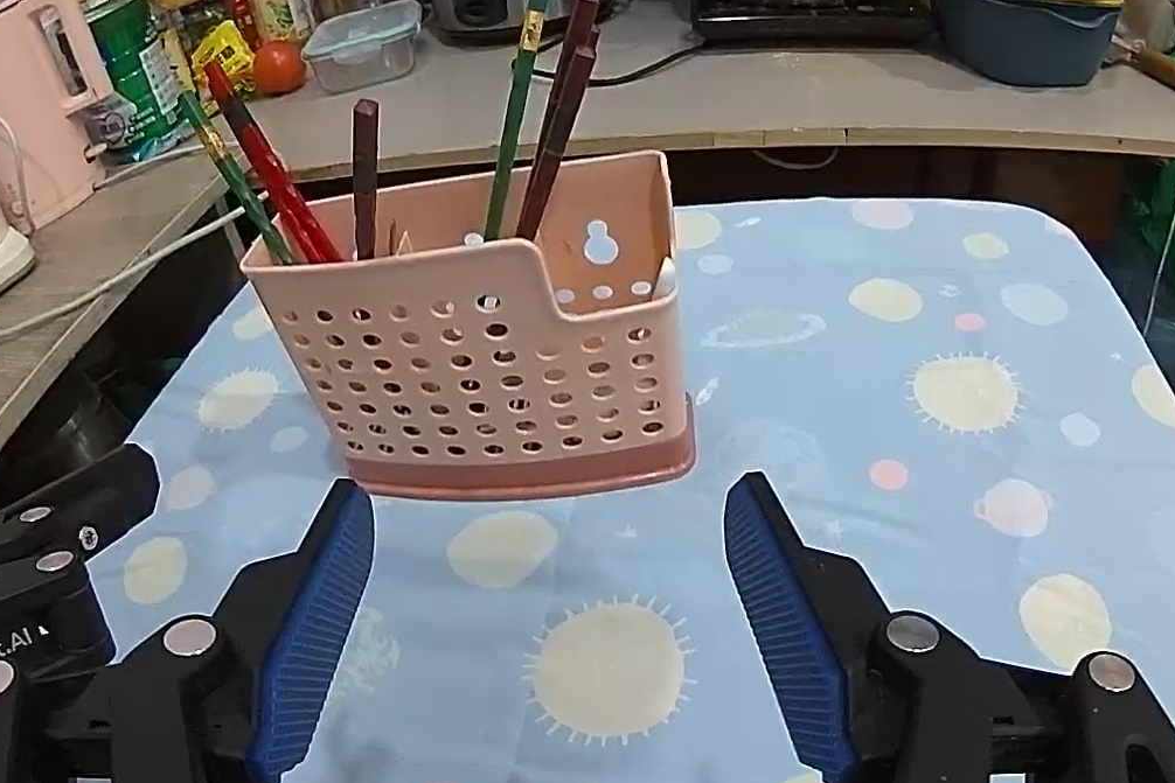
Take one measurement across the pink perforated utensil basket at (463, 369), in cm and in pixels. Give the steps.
Actual size ≈ 16.1 cm
Opposite edges: (449, 178), (495, 498)
Size in pixels = √((495 − 449)² + (498 − 178)²) = 323 px
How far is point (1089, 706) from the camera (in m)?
0.056
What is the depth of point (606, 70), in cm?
75.2
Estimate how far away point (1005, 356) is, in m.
0.362
